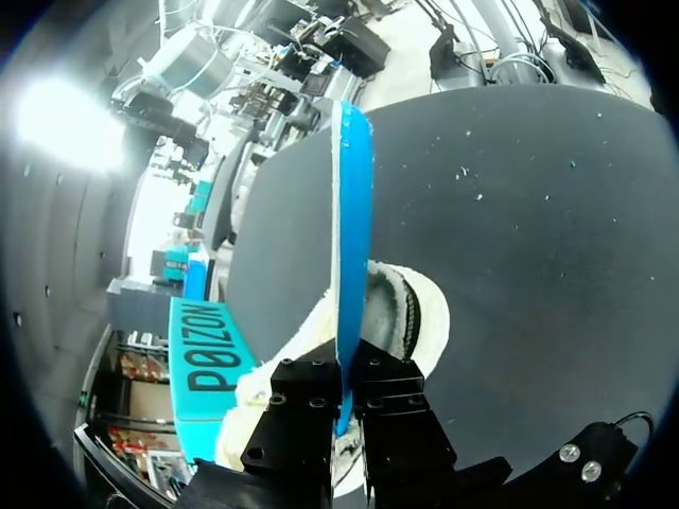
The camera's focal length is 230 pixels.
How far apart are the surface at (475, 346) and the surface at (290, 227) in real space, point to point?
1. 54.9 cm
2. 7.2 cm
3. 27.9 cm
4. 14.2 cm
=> 3. 27.9 cm
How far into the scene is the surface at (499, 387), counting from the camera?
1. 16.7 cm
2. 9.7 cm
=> 2. 9.7 cm
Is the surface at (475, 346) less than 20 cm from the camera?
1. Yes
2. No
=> 1. Yes
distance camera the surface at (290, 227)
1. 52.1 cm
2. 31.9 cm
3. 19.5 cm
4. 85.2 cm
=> 2. 31.9 cm
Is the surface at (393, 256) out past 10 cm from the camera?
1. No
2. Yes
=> 2. Yes
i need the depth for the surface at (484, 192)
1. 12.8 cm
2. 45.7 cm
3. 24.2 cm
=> 1. 12.8 cm
